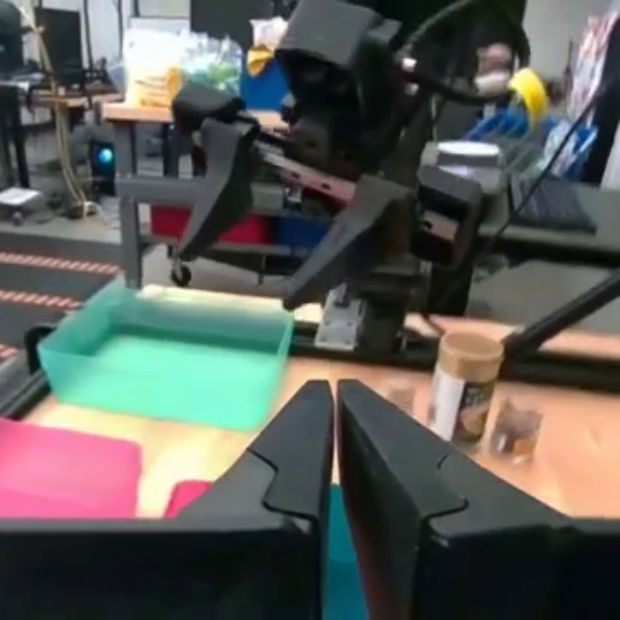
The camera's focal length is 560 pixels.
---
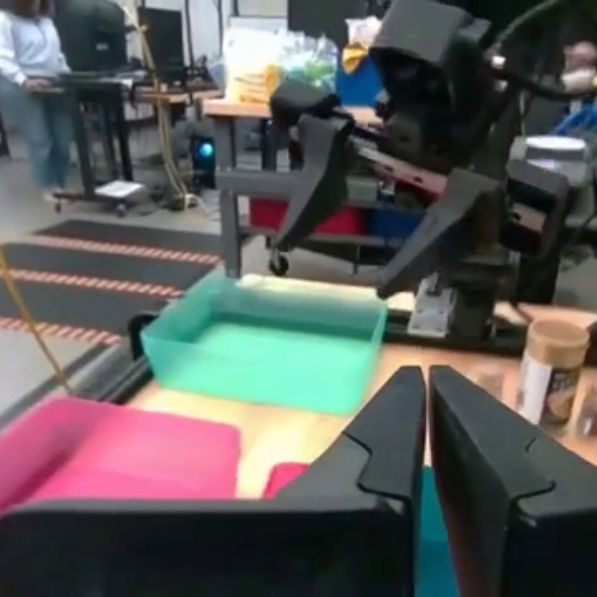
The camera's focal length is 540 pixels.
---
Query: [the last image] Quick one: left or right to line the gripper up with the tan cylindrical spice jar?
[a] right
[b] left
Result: a
